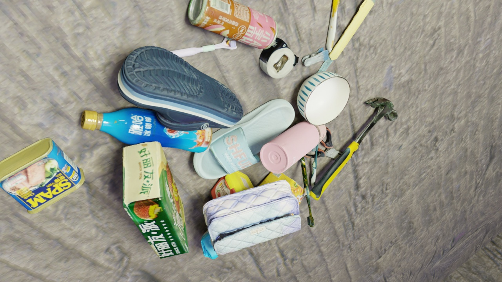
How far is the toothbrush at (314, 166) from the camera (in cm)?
92.8
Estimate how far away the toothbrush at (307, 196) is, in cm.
85.7
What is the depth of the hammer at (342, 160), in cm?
94.6
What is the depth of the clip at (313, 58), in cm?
74.2
